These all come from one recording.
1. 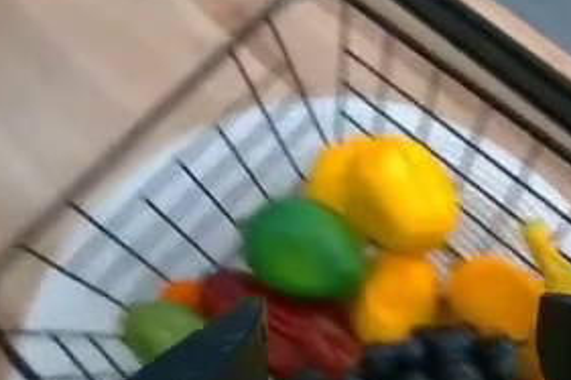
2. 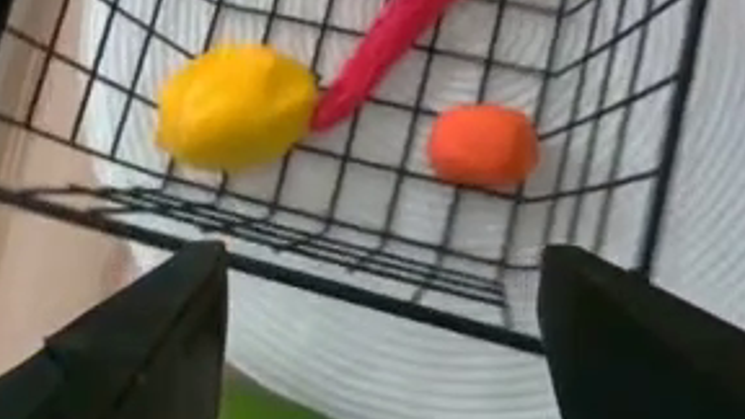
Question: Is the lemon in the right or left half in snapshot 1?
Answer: right

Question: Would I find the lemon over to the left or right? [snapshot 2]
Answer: left

